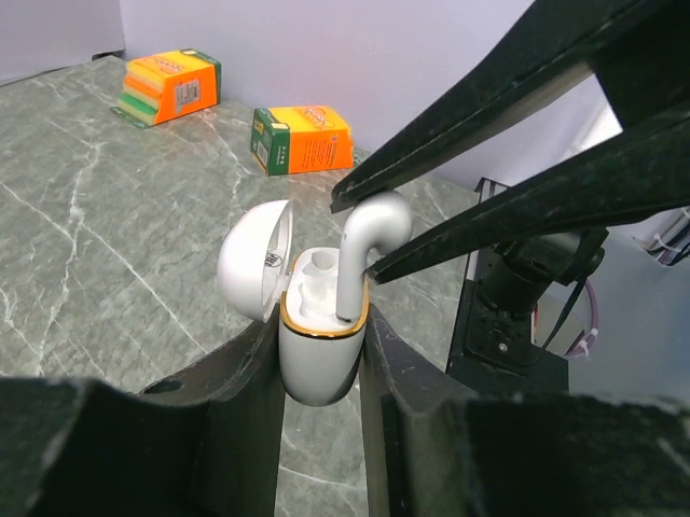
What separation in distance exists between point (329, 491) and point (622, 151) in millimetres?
317

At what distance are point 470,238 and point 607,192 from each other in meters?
0.024

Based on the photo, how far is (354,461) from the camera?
332 mm

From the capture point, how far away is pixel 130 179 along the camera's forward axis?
521 mm

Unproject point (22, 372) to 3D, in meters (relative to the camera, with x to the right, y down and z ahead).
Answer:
(-0.251, 0.087, 0.326)

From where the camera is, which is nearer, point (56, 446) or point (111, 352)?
point (56, 446)

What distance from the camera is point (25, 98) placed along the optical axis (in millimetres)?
600

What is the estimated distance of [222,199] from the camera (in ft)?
1.748

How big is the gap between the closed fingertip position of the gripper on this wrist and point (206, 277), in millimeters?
317

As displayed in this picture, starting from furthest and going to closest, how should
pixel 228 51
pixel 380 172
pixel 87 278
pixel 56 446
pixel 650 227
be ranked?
pixel 228 51 → pixel 650 227 → pixel 87 278 → pixel 380 172 → pixel 56 446

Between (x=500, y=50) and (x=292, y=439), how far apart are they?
0.325 m

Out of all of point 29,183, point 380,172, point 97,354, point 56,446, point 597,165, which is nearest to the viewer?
point 56,446

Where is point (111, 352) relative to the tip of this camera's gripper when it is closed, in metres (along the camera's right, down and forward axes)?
(-0.190, 0.060, 0.204)

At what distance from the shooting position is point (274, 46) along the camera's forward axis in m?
0.703

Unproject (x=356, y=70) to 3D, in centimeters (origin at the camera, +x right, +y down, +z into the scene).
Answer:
(2.1, -30.9, 68.1)

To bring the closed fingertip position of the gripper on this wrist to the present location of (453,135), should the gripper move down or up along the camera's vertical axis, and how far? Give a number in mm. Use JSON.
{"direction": "up", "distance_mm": 41}

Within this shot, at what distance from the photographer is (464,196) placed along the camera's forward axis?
66.9 cm

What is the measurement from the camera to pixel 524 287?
1.451ft

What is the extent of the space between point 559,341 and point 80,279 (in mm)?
508

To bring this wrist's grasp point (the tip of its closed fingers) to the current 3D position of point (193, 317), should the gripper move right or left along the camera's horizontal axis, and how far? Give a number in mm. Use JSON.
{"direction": "left", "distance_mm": 136}

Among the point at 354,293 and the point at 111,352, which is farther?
the point at 111,352

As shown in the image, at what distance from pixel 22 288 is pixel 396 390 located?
0.427 meters

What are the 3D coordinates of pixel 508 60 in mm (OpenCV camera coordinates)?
(27, -33, 70)

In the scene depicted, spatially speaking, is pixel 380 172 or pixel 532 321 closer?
pixel 380 172

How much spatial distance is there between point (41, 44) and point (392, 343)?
2.742ft

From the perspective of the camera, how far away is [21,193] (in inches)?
18.23

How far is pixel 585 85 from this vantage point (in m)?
0.593
